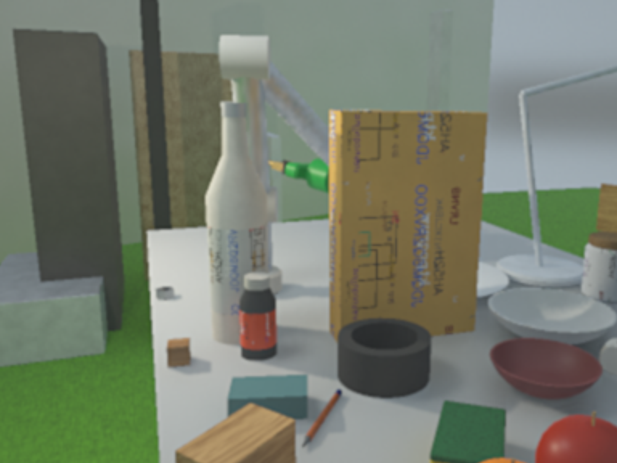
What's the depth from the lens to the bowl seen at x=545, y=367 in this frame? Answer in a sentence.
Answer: Along the camera's viewing axis, the bowl seen at x=545, y=367 is 64.0 centimeters out.
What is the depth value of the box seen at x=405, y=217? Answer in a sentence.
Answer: The photo places the box seen at x=405, y=217 at a depth of 70.0 centimeters.
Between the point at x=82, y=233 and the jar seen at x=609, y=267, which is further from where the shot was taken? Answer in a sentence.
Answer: Of the jar seen at x=609, y=267 and the point at x=82, y=233, the camera is farther from the point at x=82, y=233.
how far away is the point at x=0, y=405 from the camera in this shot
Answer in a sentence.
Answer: The camera is separated from the point at x=0, y=405 by 189.4 centimeters.
